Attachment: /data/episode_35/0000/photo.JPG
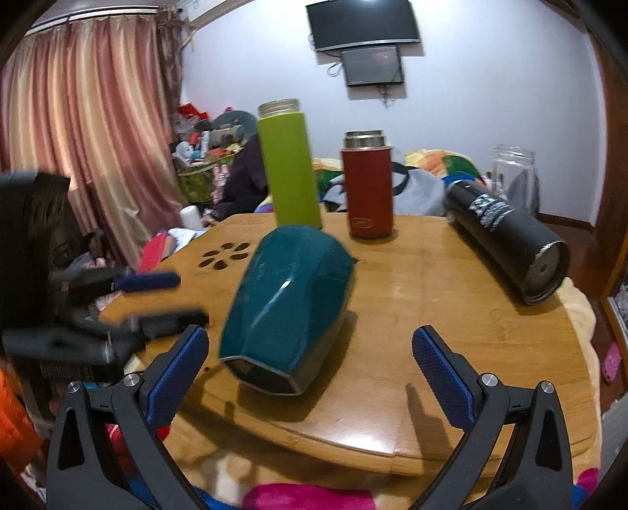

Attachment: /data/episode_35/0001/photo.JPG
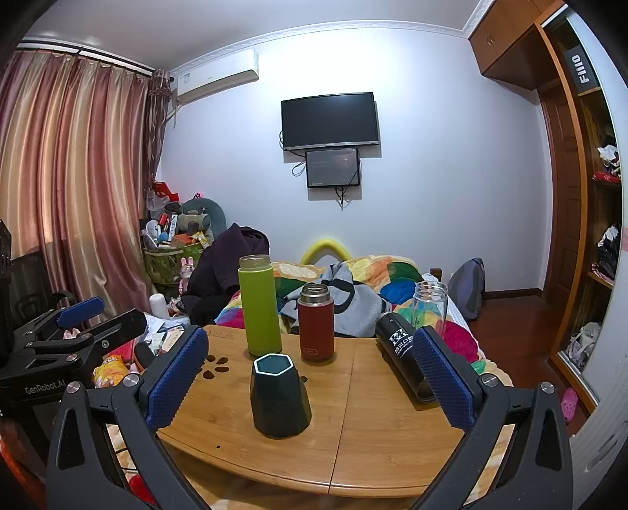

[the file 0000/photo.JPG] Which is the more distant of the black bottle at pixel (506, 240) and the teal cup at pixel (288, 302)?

The black bottle

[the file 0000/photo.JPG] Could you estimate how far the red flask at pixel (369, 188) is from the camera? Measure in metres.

0.257 m

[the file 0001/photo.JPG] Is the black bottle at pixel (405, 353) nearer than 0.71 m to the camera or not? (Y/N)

Y

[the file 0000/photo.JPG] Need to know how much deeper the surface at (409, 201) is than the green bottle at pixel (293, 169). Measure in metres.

0.190 m

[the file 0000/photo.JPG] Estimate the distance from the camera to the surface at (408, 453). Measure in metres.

0.085 m

